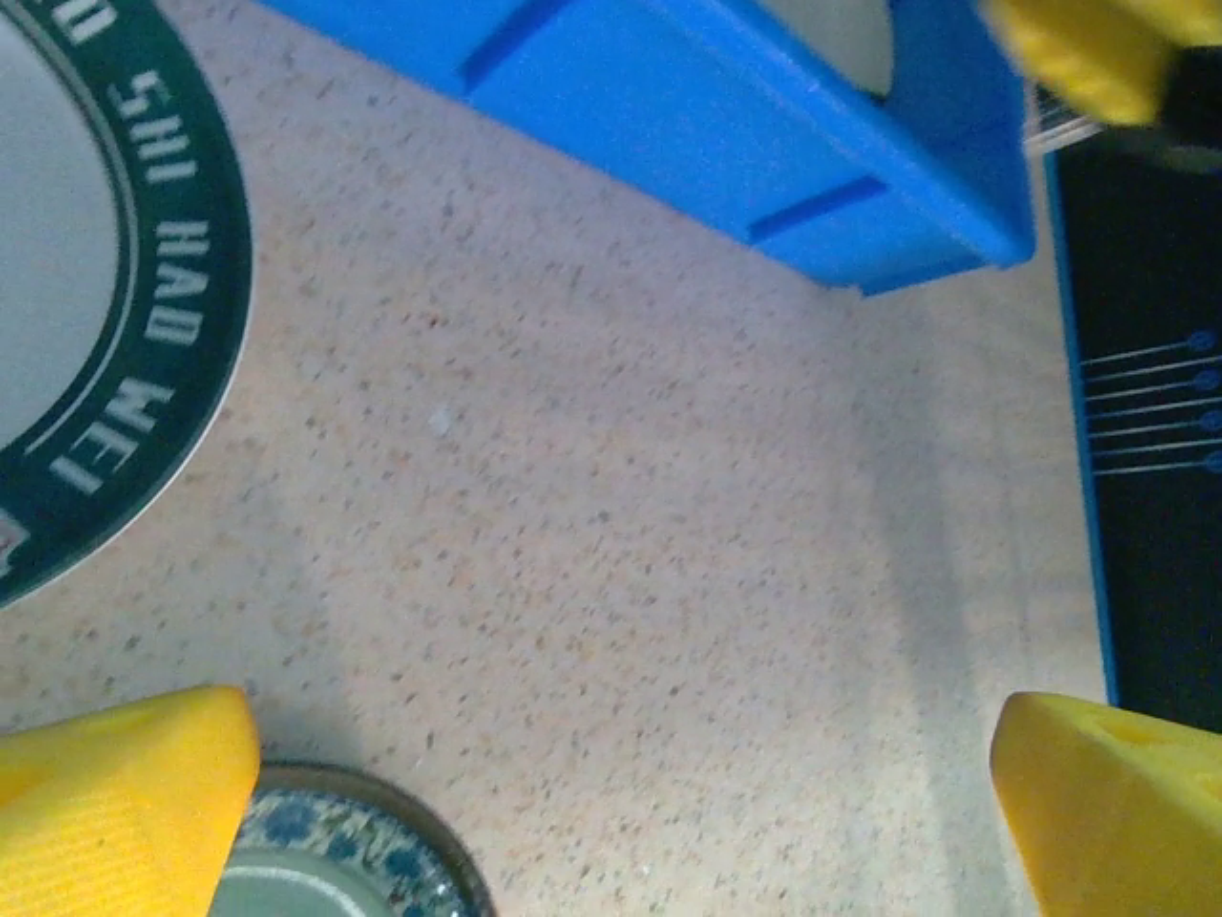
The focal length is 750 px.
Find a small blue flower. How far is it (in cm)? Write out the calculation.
Location: (291, 822)
Edge pixels: (264, 823), (314, 823)
Size in pixels = 314 − 264 = 50 px
True size ≈ 1.1 cm
Depth = focal length × true size ÷ size in pixels = 750 × 1.1 ÷ 50 = 16.5 cm
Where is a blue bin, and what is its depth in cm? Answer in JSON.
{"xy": [694, 100], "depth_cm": 23.8}
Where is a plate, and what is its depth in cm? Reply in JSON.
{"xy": [125, 224], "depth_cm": 17.4}
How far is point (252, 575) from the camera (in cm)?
18.9
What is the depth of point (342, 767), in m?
0.185
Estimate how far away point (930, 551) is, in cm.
44.5
